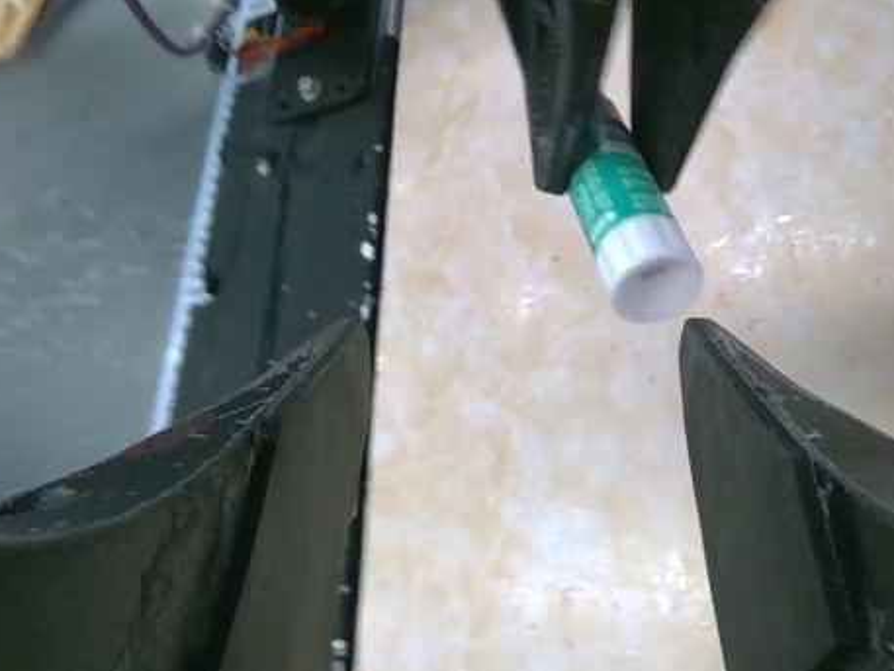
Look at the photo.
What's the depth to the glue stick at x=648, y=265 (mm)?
164 millimetres
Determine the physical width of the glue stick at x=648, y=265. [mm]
17 millimetres
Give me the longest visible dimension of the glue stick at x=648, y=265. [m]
0.040 metres
